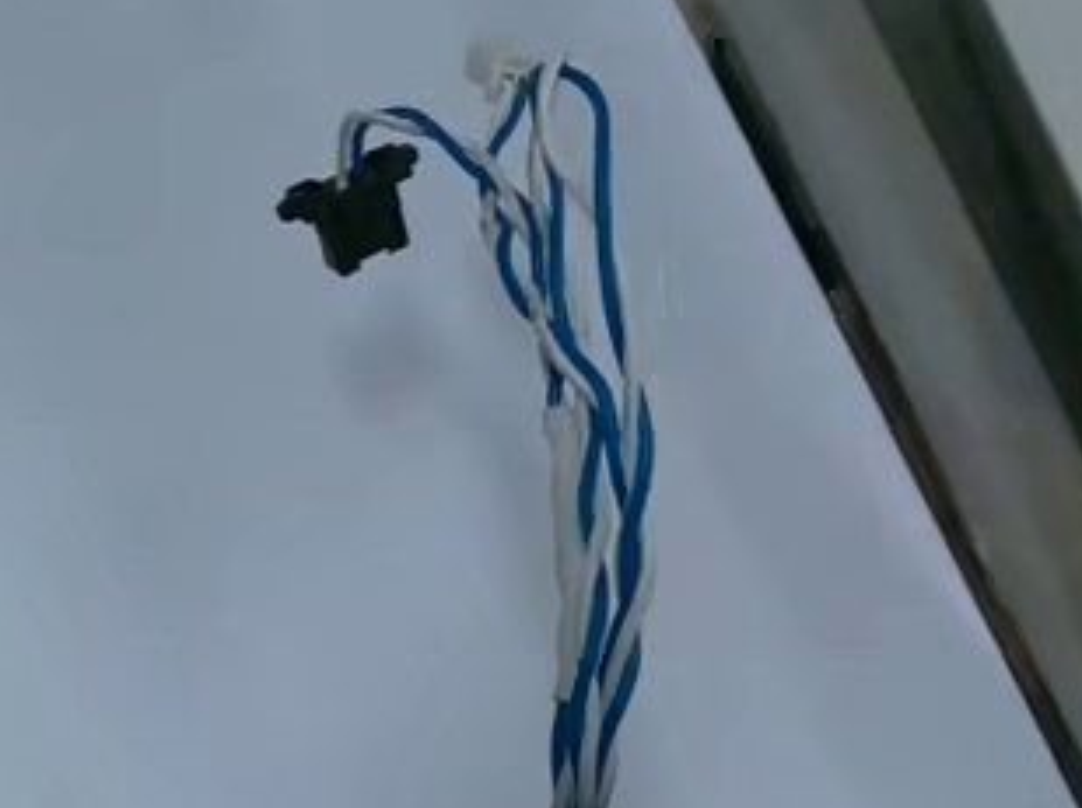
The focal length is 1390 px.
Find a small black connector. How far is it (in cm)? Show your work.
Location: (344, 204)
Edges: (344, 178), (379, 254)
Size in pixels = sqrt((379 - 344)^2 + (254 - 178)^2) = 84 px
Real size: about 1.0 cm
Depth = focal length * real size / size in pixels = 1390 * 1.0 / 84 = 16.5 cm
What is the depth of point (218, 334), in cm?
17.4
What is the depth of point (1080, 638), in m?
0.177
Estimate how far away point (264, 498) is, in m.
0.176
